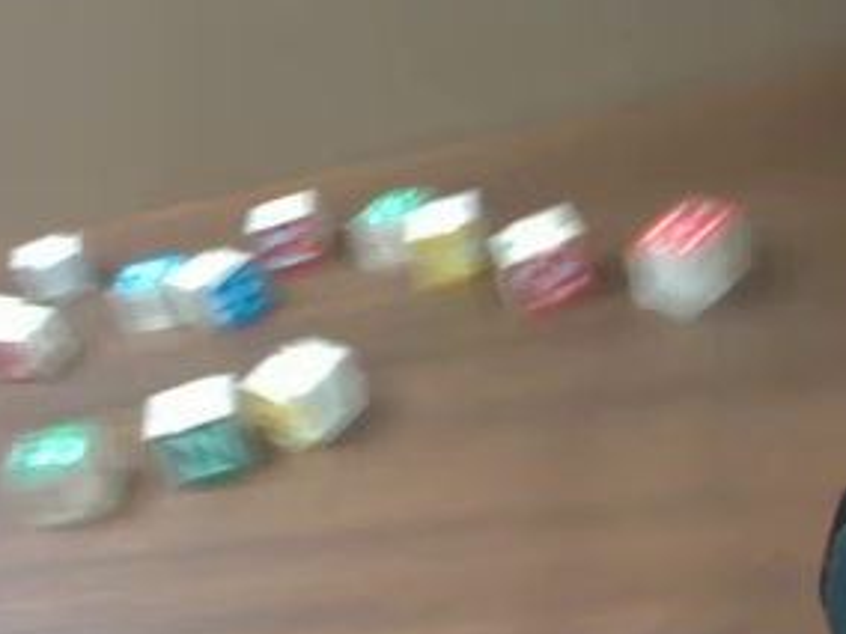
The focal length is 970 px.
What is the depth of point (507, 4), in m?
0.58
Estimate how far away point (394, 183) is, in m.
0.60
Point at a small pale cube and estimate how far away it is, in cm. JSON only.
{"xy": [689, 254], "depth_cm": 39.1}
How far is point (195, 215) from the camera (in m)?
0.66
